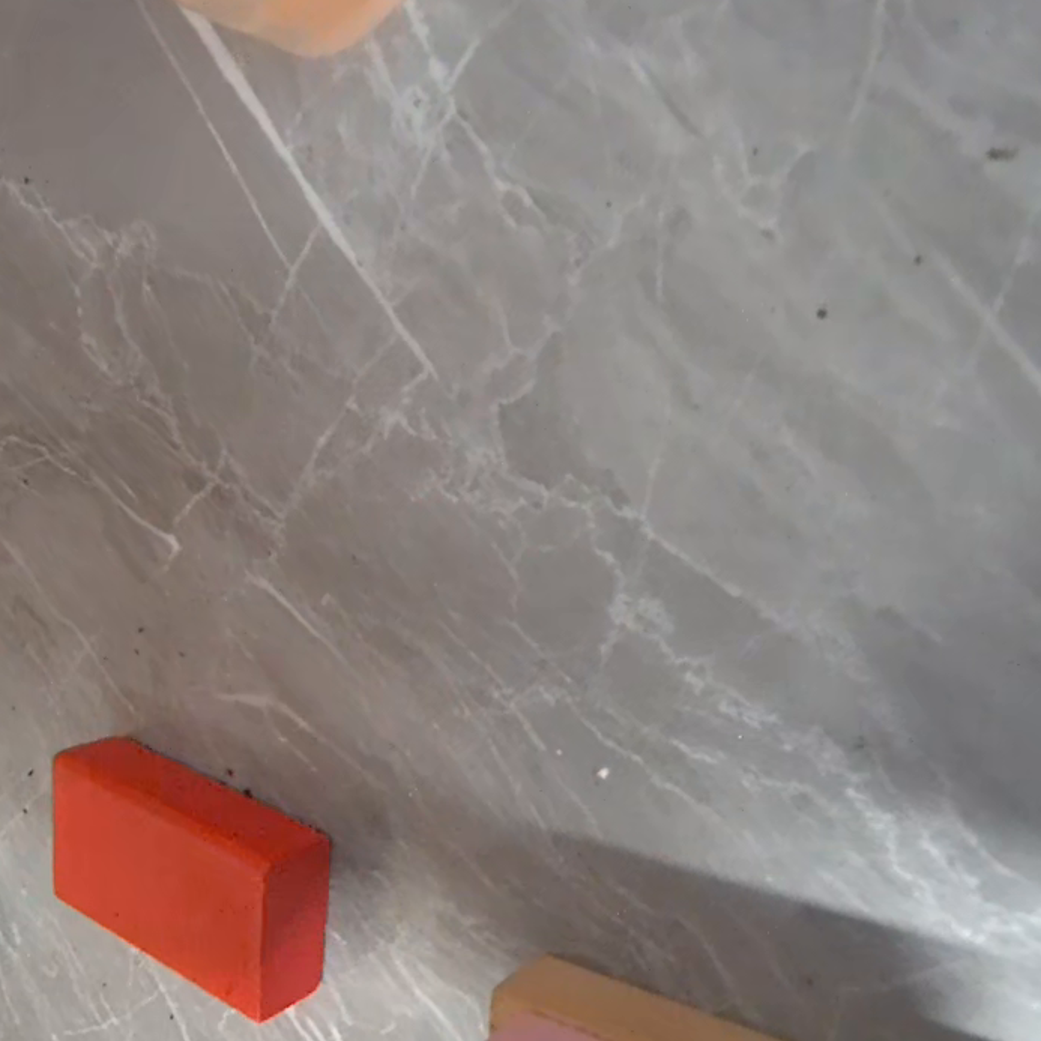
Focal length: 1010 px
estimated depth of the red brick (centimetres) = 18.2
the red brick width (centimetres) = 3.3
